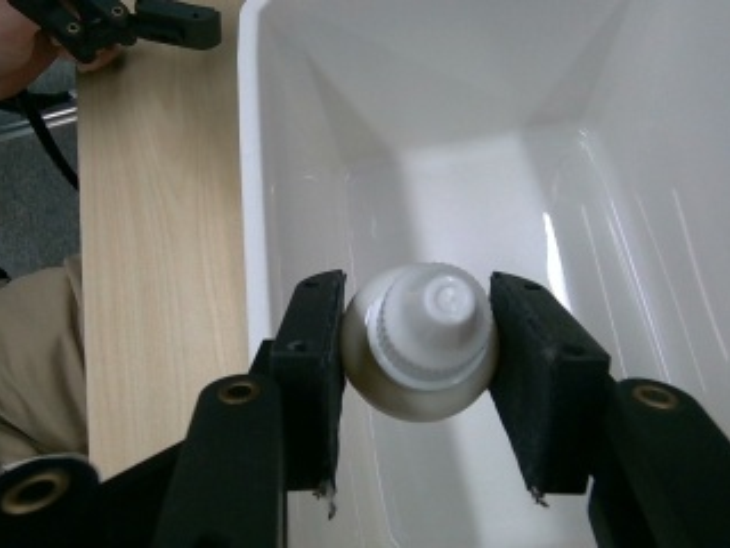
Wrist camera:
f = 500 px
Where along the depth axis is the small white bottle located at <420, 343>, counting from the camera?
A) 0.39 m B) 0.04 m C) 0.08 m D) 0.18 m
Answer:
C
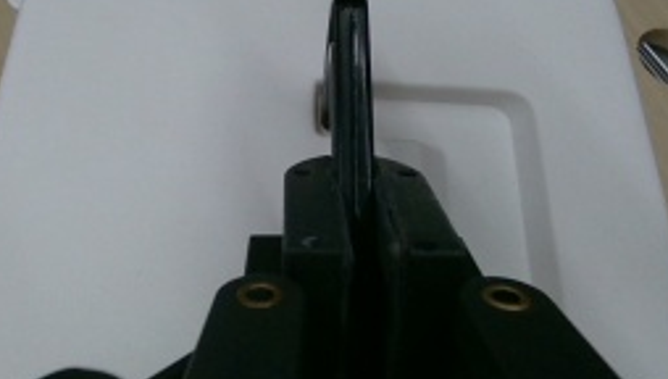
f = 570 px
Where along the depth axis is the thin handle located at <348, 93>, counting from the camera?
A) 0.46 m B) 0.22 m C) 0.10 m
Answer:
C
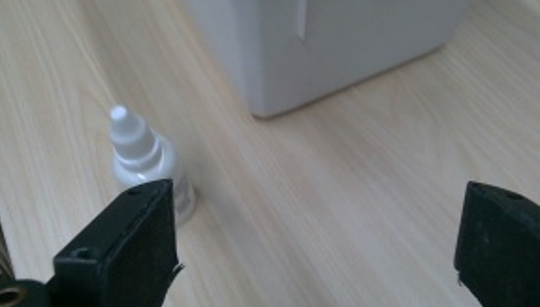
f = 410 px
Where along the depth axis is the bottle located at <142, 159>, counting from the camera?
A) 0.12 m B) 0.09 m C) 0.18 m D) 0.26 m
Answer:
C
